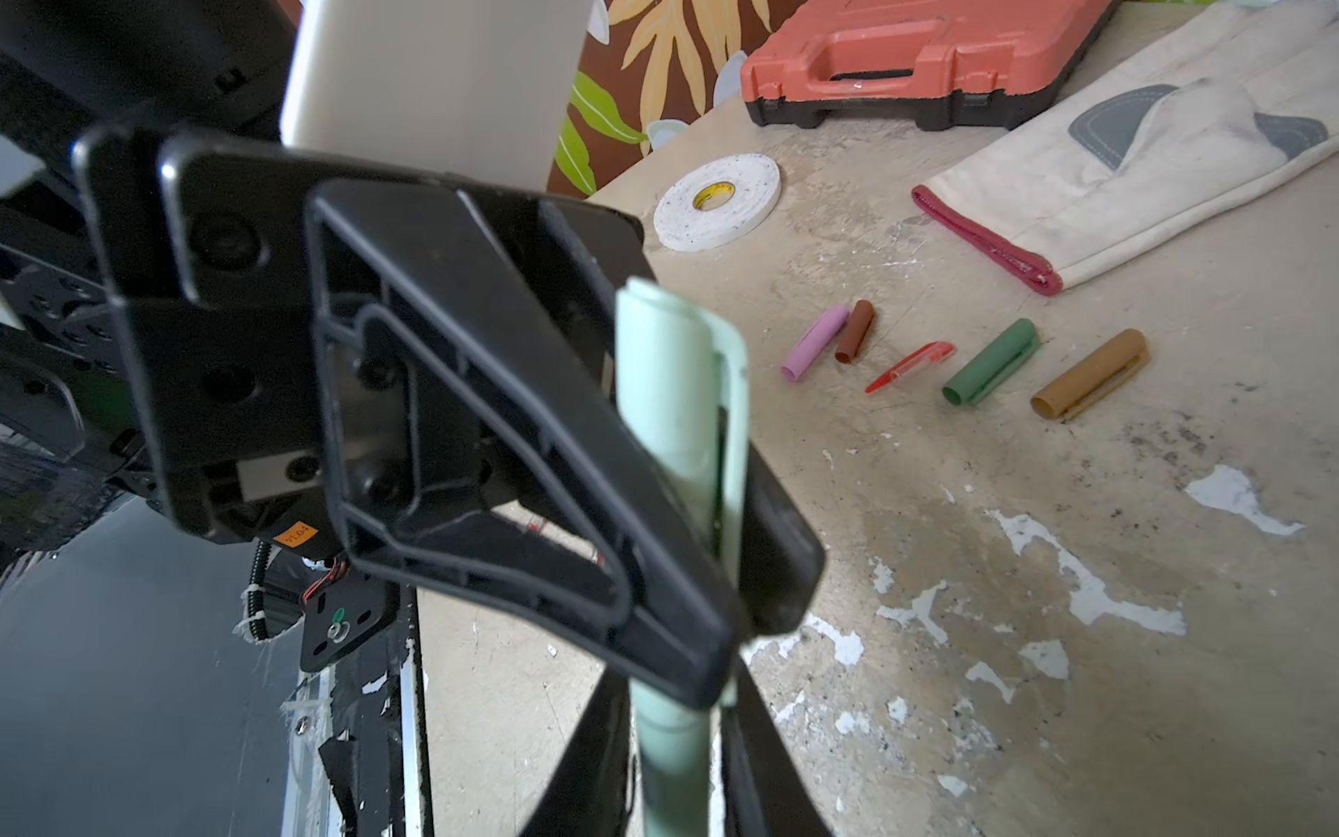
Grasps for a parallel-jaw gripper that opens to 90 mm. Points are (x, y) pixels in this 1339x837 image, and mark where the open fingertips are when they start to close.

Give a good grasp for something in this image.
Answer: [[966, 354], [1024, 384]]

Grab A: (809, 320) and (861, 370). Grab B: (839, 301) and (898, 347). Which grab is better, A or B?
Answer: A

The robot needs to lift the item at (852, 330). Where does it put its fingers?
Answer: [[799, 330], [870, 365]]

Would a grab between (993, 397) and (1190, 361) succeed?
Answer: No

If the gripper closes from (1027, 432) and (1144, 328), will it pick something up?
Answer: Yes

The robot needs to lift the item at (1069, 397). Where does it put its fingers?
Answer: [[1041, 357], [1149, 410]]

